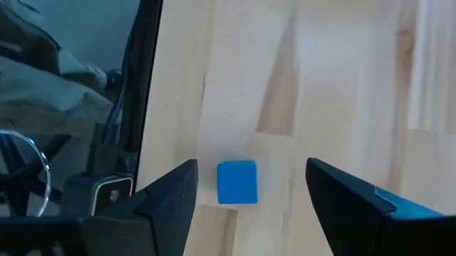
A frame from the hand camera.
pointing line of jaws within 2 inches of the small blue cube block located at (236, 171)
Yes.

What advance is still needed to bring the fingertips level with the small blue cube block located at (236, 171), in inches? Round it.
2

